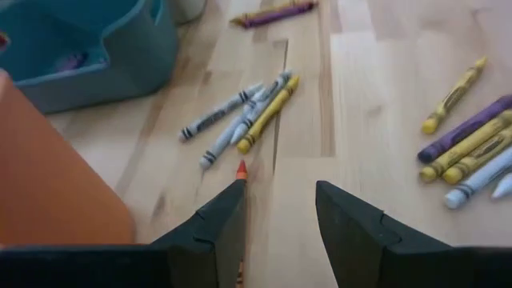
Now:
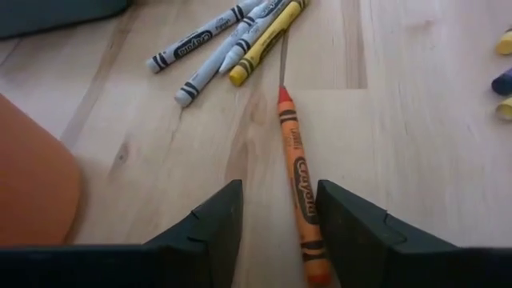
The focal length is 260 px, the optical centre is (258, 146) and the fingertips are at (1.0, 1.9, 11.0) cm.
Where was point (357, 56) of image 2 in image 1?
[329, 132]
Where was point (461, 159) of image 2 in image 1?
[396, 210]
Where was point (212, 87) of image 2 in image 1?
[225, 155]
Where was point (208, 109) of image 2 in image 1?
[222, 171]
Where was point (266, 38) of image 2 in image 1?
[264, 117]
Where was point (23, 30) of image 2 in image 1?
[81, 105]
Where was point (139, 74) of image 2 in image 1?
[171, 142]
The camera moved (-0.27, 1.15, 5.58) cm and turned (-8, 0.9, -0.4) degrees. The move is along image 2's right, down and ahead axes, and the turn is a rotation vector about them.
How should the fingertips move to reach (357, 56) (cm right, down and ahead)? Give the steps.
Match in image 1: (329, 132)
Lens distortion: small
Corrected for the turn = (329, 132) rotated by (8, -0.9, 0.4) degrees = (326, 96)
Shift in y = 96 - 56 = 40 px
Pixels from centre = 96 - 146 = -50 px
Depth = (focal length · move down - pixels from centre · move ahead) / shift = (260 · 1.15 - (-50) · 5.58) / 40 = (299 - (-279)) / 40 = 578 / 40 = 14.4 cm
Right of the camera = (x - centre x) · depth / focal length = (357 - 258) · 14.4 / 260 = 5.5 cm
Down from the camera = (y - centre y) · depth / focal length = (56 - 146) · 14.4 / 260 = -5.0 cm
Offset = (right, down, depth) - fingertips = (5.5, -5.0, 14.4) - (1.0, 1.9, 11.0) = (4.5, -6.9, 3.4) cm
Would closing now pinch that exact spot? no
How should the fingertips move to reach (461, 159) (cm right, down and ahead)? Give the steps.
Match in image 1: (396, 210)
Lens distortion: small
Corrected for the turn = (396, 210) rotated by (8, -0.9, 0.4) degrees = (387, 173)
Shift in x = 387 - 461 = -74 px
Pixels from centre = 387 - 258 = 129 px
Depth = (focal length · move right - pixels from centre · move ahead) / shift = (260 · (-0.27) - 129 · 5.58) / (-74) = (-70.2 - 719.82) / (-74) = -790.02 / (-74) = 10.7 cm
Right of the camera ≈ 8.5 cm
Down from the camera ≈ 0.6 cm
Offset = (right, down, depth) - fingertips = (8.5, 0.6, 10.7) - (1.0, 1.9, 11.0) = (7.5, -1.3, -0.3) cm
Would closing now pinch that exact spot? no
